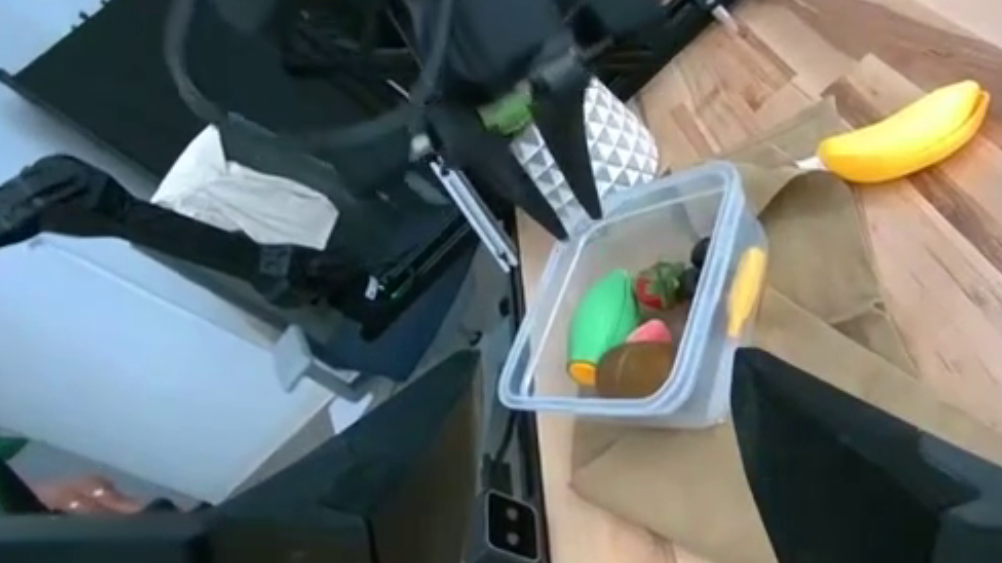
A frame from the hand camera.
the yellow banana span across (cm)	3.6
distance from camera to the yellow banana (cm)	37.9
